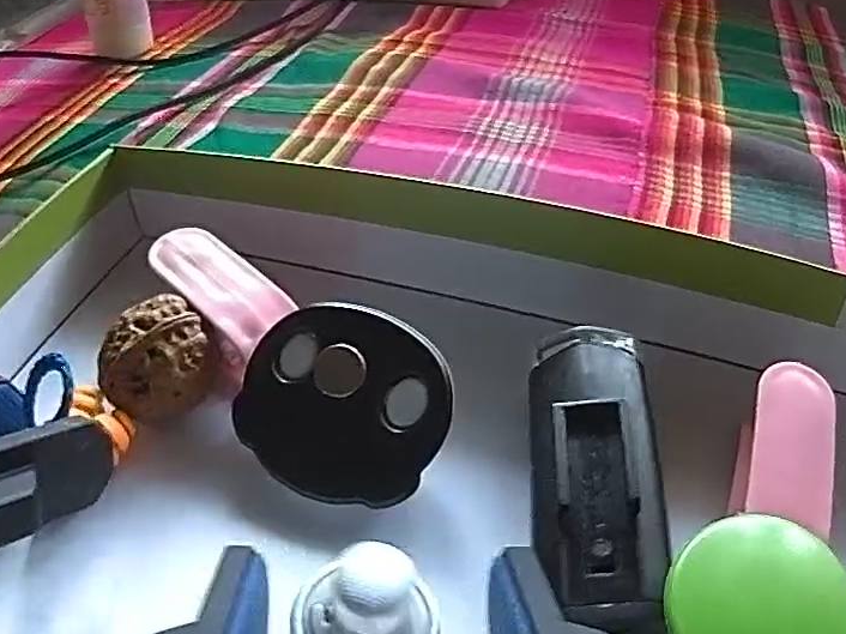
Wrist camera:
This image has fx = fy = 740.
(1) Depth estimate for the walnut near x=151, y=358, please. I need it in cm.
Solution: 16.0 cm.
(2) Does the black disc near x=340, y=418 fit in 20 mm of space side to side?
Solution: Nope.
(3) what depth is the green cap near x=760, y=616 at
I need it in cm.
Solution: 9.6 cm.
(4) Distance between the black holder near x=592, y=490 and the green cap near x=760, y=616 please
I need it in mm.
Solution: 39 mm.
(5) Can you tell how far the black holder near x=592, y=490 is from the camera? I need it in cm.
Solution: 12.6 cm.
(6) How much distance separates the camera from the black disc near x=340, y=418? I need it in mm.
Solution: 150 mm.
